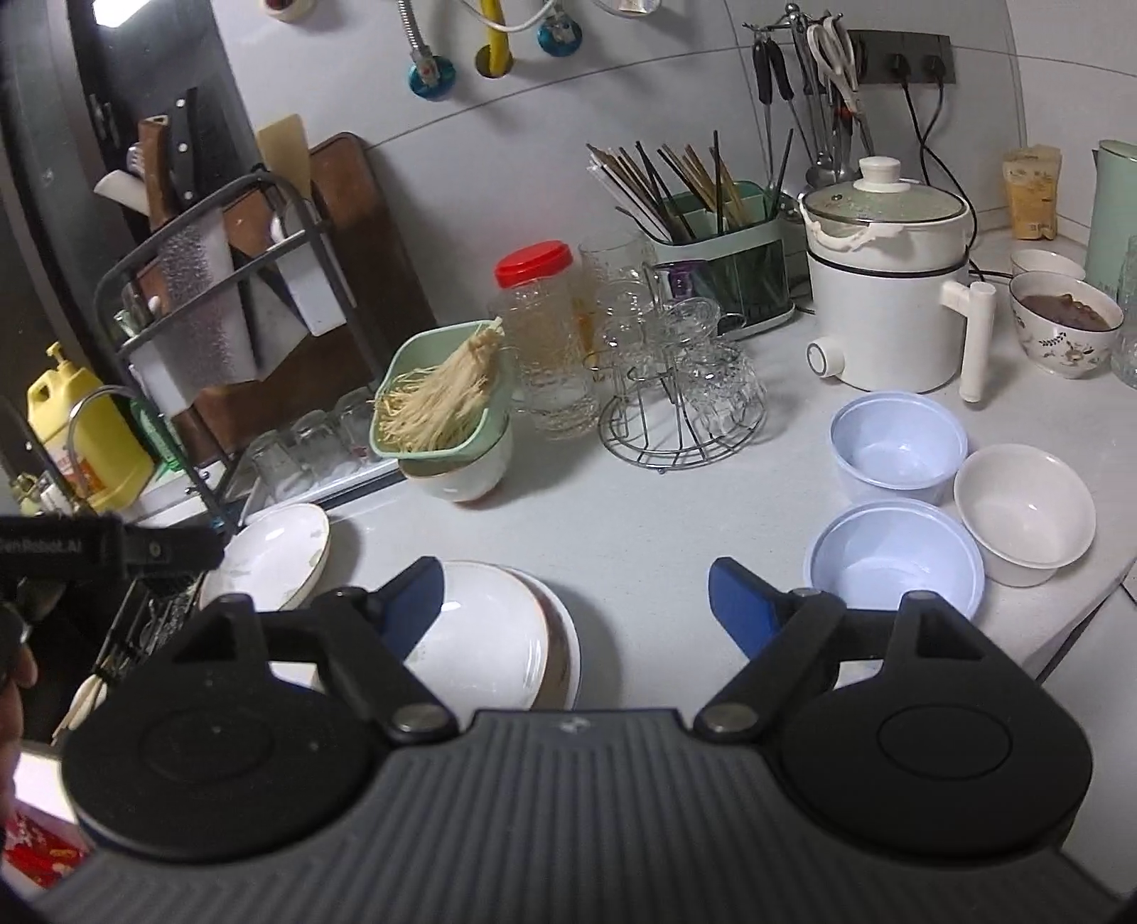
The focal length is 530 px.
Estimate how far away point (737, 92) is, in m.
0.551
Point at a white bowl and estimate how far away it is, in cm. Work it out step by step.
Pixel: (467, 482)
Endpoints: (419, 486), (512, 453)
Apparent size = sqrt((512 - 419)**2 + (486 - 453)**2) = 99 px
Actual size ~ 9.2 cm
Depth = focal length * actual size / apparent size = 530 * 9.2 / 99 = 49.3 cm
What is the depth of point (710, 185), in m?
0.518
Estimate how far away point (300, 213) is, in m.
0.415
